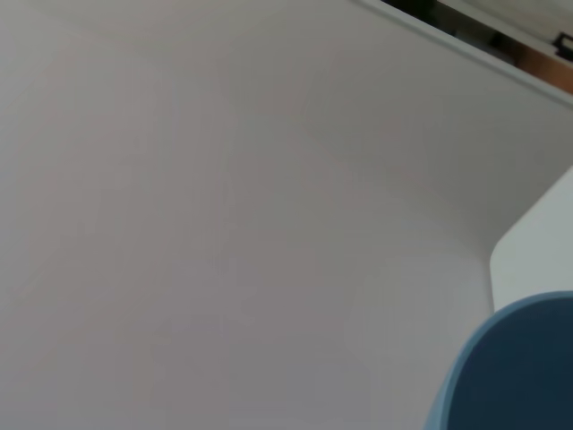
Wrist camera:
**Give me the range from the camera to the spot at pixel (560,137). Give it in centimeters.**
113.9 cm

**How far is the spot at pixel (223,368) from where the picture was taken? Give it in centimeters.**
47.9 cm

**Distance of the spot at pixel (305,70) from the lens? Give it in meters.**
0.930 m

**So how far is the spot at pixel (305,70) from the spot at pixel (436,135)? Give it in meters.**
0.251 m

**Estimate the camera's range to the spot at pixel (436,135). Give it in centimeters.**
94.2 cm

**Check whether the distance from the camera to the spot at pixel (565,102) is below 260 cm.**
yes

